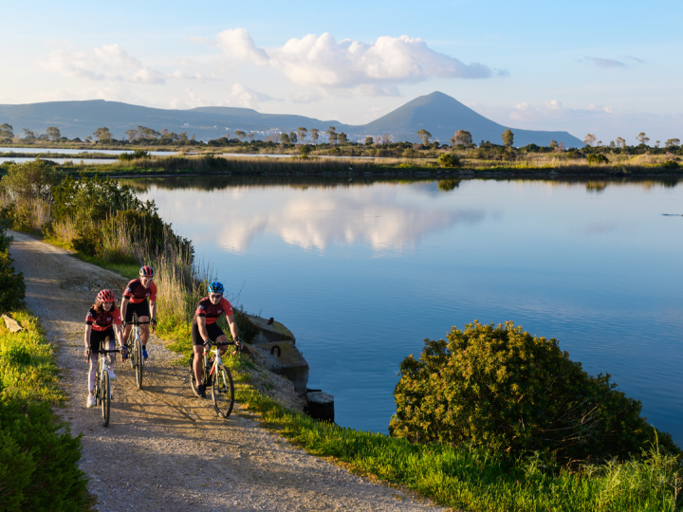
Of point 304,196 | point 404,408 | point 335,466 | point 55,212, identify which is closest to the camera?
point 335,466

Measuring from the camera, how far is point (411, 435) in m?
7.91

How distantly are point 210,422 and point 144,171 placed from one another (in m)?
59.6

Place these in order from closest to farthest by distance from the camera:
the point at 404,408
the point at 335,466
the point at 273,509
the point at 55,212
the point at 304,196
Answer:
the point at 273,509, the point at 335,466, the point at 404,408, the point at 55,212, the point at 304,196

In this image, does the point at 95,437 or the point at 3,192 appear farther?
the point at 3,192

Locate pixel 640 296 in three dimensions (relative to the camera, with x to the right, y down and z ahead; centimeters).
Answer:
(991, 134, 1977)

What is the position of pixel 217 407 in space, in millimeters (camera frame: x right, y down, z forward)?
(-1716, 2094, 7997)

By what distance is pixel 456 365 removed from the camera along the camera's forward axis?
7.39m

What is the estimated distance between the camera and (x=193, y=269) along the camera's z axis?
18.0m

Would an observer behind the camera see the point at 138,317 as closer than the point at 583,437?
No

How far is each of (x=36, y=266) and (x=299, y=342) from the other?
8.76m

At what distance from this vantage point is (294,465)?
6.67 metres

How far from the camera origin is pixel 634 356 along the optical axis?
14.0 m

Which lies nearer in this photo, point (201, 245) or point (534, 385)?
point (534, 385)

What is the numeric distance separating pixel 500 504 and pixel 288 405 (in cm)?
445

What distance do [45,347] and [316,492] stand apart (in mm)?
6664

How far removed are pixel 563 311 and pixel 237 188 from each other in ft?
138

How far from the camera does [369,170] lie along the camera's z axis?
75.1 m

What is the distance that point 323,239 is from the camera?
29668mm

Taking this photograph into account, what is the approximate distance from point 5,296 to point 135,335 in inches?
213

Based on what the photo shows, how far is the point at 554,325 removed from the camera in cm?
1613

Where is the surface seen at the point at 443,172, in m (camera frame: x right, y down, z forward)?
(13.19, -10.89, 76.51)

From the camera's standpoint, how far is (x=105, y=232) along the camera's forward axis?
1945 cm
